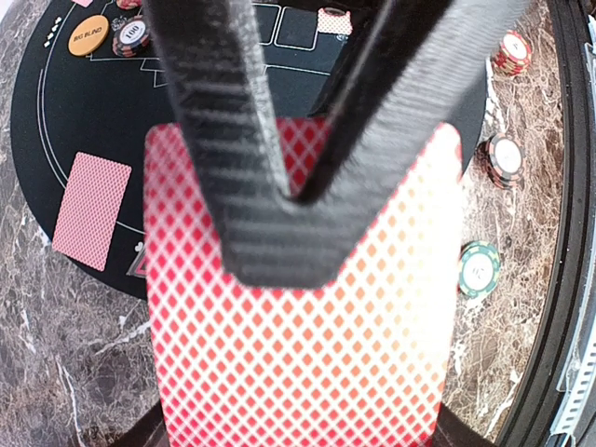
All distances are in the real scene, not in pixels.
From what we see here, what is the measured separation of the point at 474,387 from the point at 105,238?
33.5 cm

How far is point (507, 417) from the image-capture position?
217mm

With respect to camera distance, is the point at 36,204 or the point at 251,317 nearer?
the point at 251,317

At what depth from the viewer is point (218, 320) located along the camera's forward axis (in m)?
0.06

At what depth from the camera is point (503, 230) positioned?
226 millimetres

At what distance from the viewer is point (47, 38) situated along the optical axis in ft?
0.79

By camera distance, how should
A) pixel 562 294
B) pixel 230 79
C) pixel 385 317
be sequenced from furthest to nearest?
pixel 562 294 > pixel 385 317 > pixel 230 79

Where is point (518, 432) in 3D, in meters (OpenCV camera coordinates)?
(0.229, 0.208, 0.215)

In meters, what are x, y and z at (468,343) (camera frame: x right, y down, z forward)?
(0.147, 0.097, 0.222)

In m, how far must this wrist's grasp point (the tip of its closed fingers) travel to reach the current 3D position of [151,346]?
0.18

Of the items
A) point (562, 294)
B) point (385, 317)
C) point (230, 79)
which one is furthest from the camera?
point (562, 294)

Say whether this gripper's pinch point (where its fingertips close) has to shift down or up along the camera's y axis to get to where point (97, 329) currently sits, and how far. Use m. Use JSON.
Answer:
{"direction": "down", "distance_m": 0.035}

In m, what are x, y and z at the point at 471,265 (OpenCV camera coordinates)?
(0.139, 0.031, 0.216)

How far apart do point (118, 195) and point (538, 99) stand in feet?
1.30

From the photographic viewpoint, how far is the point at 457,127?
22.9cm

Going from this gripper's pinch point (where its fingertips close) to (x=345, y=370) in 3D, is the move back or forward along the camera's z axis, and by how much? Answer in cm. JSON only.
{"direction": "back", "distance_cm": 3.3}

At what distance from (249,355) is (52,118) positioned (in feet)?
1.01

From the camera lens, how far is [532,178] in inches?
8.96

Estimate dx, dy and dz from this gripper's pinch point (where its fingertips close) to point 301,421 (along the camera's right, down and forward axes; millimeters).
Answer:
(0, -12, -33)

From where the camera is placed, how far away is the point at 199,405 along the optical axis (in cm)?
6.1

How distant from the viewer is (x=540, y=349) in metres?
0.22

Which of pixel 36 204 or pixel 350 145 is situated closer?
pixel 350 145

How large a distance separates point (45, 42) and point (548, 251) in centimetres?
55.6

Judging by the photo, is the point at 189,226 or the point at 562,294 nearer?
the point at 189,226

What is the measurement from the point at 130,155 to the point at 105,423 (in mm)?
244

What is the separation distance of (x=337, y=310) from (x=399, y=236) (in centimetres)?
1.8

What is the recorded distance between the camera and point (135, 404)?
0.22 metres
